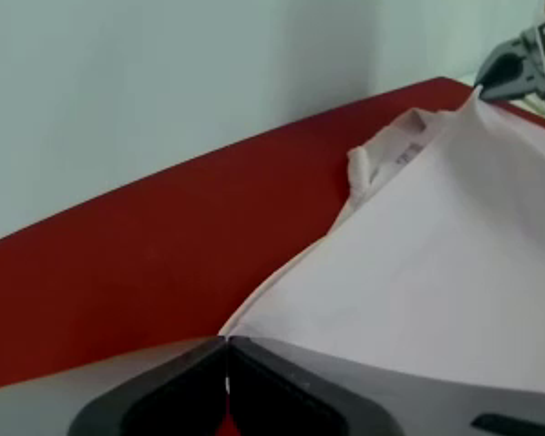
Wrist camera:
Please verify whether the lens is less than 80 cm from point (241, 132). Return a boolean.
true
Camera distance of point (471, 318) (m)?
About 0.158 m.
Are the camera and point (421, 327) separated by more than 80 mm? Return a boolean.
true
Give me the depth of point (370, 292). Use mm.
Its depth is about 170 mm.
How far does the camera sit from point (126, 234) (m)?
It's about 0.206 m away.
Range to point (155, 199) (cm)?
Approximately 23.9 cm.
